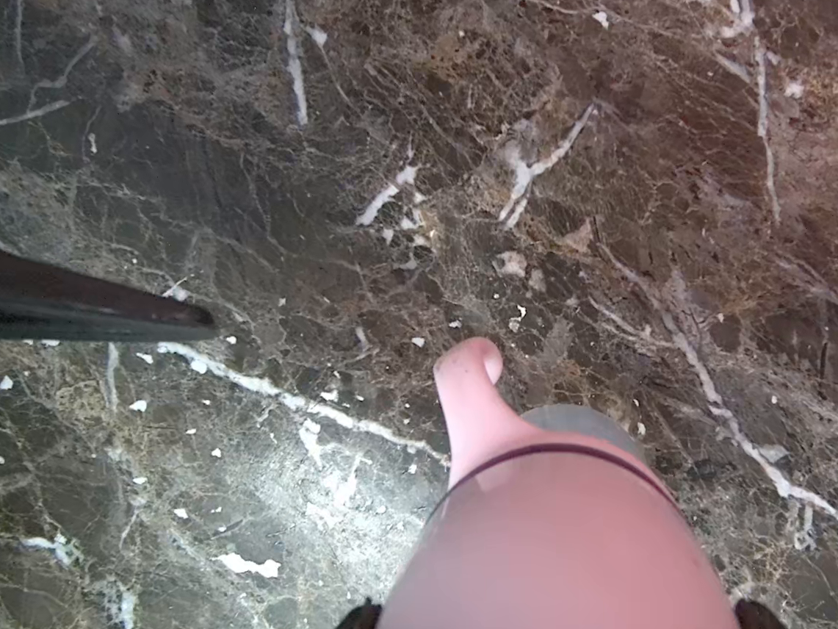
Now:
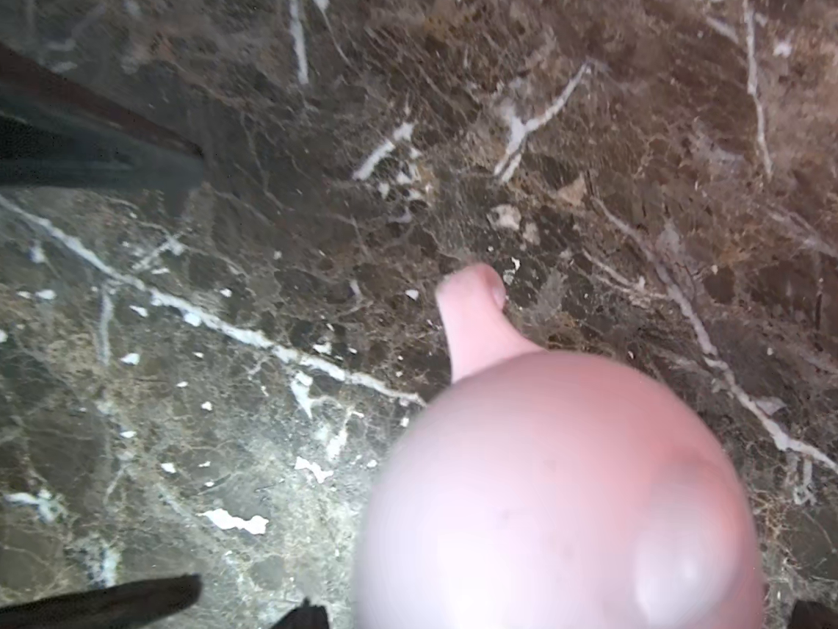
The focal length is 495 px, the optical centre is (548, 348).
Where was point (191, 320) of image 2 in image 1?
[197, 367]
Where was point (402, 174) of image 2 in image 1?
[406, 219]
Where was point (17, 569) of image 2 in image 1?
[37, 610]
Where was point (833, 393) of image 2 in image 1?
[835, 441]
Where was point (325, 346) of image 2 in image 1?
[332, 394]
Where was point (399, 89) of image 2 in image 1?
[402, 130]
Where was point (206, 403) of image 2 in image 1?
[216, 450]
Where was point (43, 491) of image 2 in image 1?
[59, 536]
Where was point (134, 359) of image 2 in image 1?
[142, 406]
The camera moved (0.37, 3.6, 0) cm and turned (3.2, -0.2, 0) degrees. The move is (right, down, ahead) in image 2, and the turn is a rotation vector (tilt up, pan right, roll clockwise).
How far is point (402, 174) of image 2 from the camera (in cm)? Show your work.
In image 1: (406, 219)
Lens distortion: small, but non-square pixels can throw off triangulation
Depth ~ 25.0 cm
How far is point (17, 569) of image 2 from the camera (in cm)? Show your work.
In image 1: (37, 610)
Lens distortion: small, but non-square pixels can throw off triangulation
Depth ~ 24.2 cm
